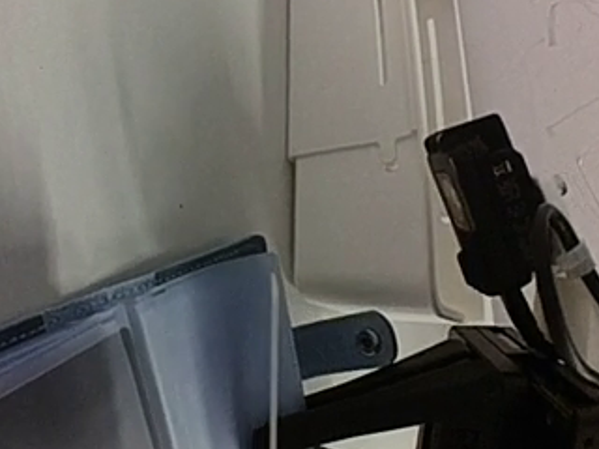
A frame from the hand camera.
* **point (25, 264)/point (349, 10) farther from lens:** Point (349, 10).
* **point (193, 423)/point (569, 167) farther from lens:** Point (569, 167).
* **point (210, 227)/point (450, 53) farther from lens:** Point (450, 53).
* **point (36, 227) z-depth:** 5.8 inches.
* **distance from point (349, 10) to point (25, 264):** 7.4 inches.
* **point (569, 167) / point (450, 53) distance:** 13.9 inches.
